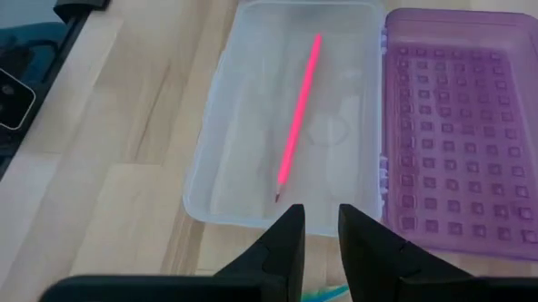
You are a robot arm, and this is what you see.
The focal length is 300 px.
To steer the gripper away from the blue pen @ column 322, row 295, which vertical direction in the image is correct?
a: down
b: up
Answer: b
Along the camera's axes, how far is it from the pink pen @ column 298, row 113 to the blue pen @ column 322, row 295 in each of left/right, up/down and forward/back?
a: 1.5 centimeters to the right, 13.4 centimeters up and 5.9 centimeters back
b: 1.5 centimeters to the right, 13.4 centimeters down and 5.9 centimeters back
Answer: b
